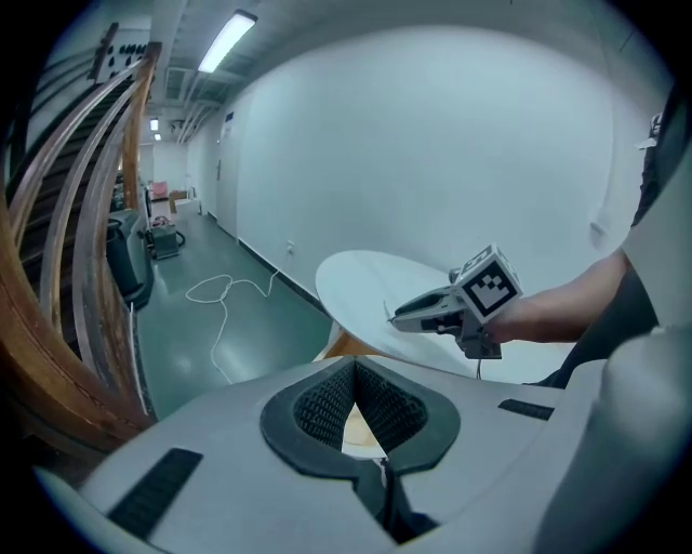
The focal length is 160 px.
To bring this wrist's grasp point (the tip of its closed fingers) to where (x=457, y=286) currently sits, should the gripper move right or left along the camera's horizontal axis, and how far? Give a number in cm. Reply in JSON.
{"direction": "right", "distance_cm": 12.3}

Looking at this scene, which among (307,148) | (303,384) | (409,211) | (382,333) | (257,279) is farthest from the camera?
(257,279)

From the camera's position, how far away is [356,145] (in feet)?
2.626

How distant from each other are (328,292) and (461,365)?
0.346 m

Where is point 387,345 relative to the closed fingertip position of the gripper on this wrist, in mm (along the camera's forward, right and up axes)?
(190, 66, -82)

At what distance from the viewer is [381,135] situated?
709mm

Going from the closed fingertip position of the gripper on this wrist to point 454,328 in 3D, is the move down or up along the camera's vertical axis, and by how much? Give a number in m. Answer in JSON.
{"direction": "down", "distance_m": 0.025}

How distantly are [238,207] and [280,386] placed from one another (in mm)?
2449

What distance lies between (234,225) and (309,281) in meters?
1.664

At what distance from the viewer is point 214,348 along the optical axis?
32.43 inches

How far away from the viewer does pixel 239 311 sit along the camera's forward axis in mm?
1140

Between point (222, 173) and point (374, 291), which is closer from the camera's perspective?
point (374, 291)

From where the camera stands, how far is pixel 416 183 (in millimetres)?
706

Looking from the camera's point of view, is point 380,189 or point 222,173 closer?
point 380,189

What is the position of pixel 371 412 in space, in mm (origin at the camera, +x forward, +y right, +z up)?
(78, 13, -79)

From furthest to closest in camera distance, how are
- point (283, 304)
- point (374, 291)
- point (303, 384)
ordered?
point (283, 304)
point (374, 291)
point (303, 384)

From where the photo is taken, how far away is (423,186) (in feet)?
2.281

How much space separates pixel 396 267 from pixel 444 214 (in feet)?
1.222

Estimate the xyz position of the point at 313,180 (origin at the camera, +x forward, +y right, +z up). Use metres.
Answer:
(1.043, -0.258, 0.680)

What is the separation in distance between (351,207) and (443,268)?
24.66 inches

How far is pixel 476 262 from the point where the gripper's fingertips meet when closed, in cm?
18.4

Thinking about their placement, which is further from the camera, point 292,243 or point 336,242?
point 292,243

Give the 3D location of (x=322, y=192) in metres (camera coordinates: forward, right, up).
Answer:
(1.029, -0.182, 0.571)

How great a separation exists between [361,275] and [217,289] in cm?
144.9

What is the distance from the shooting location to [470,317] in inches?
7.29

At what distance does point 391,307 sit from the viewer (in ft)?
1.337

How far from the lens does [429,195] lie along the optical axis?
2.269 feet
